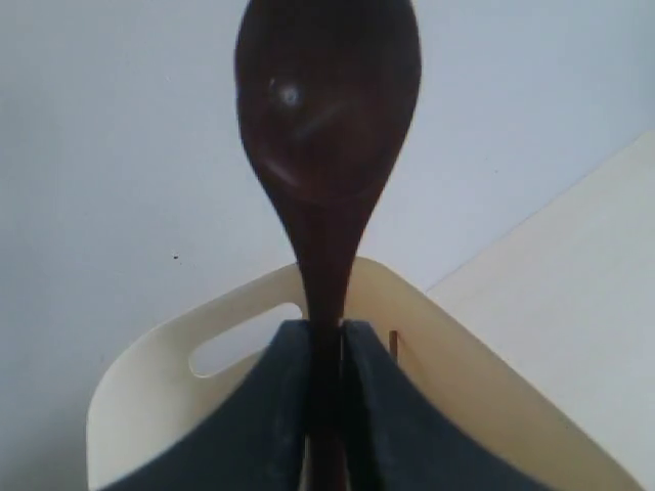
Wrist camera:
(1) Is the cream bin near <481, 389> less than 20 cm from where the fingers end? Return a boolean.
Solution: True
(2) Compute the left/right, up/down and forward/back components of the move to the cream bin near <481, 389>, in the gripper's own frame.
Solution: 7.4 cm to the right, 9.0 cm down and 10.1 cm forward
